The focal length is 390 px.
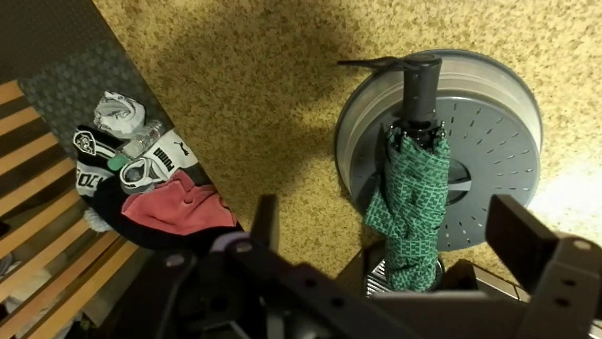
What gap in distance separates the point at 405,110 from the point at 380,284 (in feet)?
0.951

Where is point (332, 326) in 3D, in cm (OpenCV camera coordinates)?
(0.6, 3.2, 7.8)

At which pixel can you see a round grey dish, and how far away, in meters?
(501, 156), 0.413 meters

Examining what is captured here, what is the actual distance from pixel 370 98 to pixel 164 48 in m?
0.275

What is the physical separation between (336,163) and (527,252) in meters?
0.419

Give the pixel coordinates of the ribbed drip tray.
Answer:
(377,280)

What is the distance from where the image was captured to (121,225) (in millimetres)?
829

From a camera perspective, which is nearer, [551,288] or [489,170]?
[551,288]

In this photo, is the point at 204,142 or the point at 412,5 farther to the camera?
the point at 204,142

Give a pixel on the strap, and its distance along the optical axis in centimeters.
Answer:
(366,64), 46.2 centimeters

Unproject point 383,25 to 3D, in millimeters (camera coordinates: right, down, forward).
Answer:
(96, -167, 448)

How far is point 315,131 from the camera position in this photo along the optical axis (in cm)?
52.9

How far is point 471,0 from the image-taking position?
1.376 feet

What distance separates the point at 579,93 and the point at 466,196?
0.589 ft

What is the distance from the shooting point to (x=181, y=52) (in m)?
0.509

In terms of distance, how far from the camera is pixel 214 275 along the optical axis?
11.2 centimetres

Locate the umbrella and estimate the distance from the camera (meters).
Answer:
(418, 173), 0.379 meters

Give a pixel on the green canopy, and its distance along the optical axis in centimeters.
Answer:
[413,209], 39.9 centimeters

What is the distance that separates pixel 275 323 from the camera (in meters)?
0.098

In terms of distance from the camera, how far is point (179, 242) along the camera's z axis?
88.9 centimetres

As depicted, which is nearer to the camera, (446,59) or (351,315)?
(351,315)

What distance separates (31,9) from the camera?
741mm
